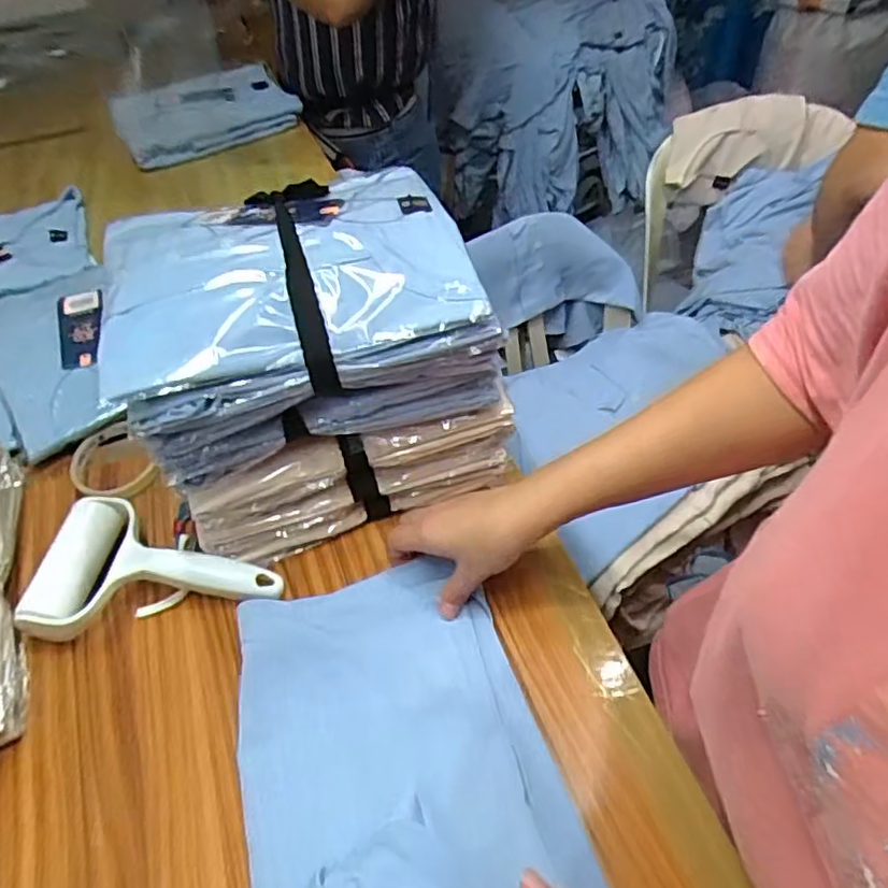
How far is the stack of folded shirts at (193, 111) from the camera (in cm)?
105.5
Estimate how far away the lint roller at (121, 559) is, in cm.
52.3
